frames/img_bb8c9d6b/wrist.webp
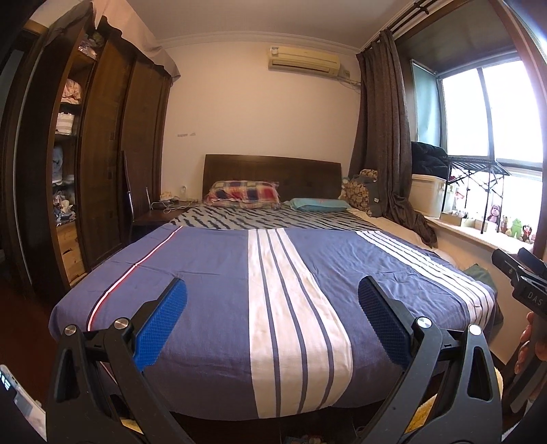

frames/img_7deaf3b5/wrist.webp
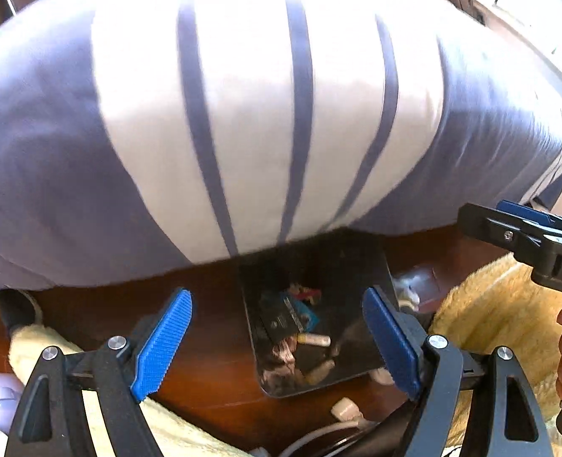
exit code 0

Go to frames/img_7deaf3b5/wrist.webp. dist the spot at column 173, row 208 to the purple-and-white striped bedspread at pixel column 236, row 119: 0.08 metres
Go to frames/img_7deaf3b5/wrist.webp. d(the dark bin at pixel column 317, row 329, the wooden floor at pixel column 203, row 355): 0.23 metres
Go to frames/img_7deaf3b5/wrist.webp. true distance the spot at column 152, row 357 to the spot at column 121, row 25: 0.14 metres
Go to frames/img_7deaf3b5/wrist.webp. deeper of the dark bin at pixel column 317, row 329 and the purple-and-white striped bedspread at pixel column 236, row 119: The dark bin
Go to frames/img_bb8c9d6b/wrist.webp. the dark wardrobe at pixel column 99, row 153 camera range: 1.08 metres
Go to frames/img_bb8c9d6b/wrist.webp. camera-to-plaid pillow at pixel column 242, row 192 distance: 1.82 metres
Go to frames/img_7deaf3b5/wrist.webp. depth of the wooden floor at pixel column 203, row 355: 0.44 metres
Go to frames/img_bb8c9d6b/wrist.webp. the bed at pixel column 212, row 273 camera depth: 0.63 metres
